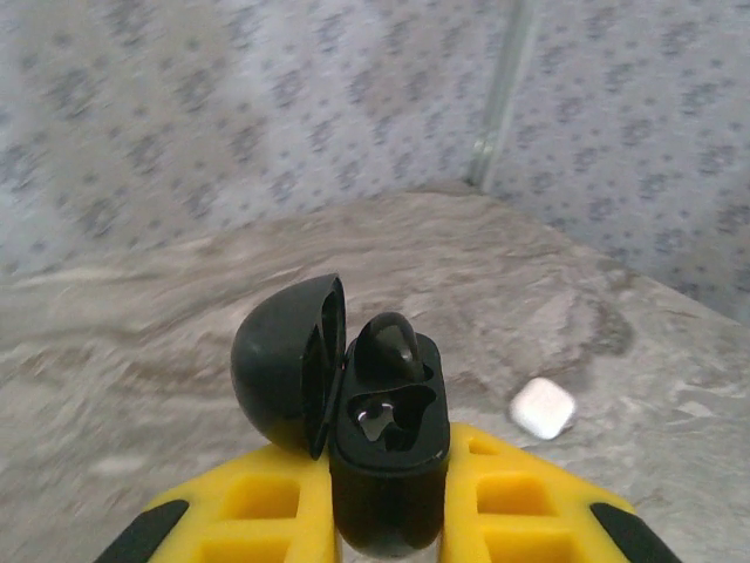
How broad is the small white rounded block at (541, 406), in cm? 4.6
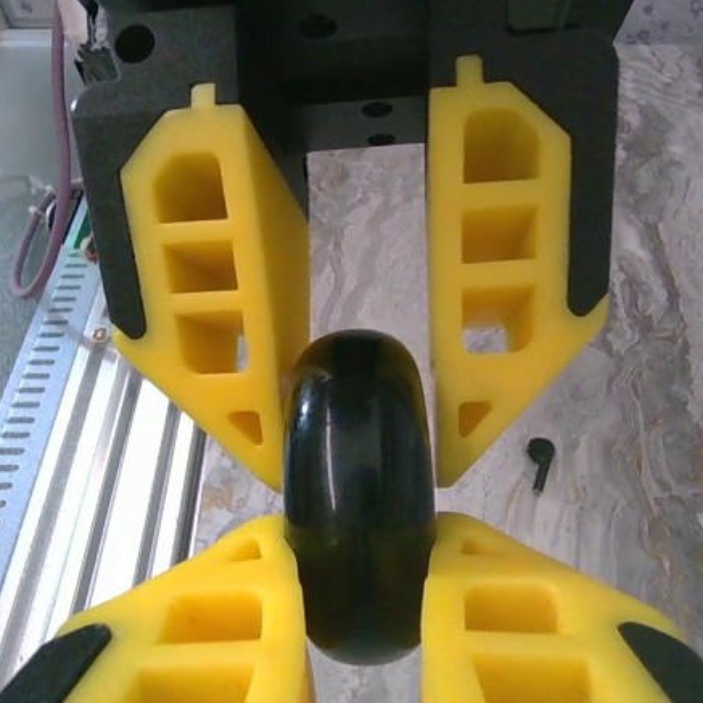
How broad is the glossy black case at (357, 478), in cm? 1.9
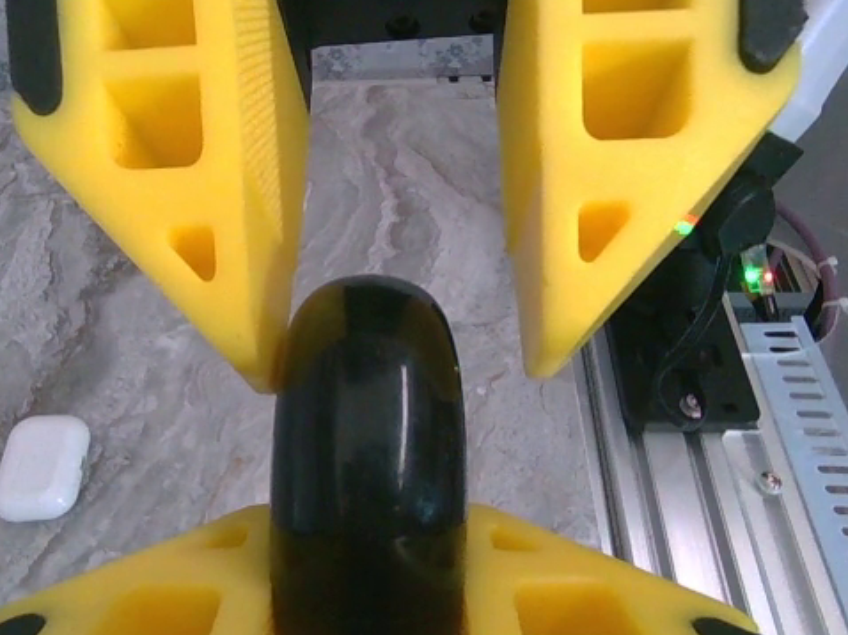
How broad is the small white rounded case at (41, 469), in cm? 4.6
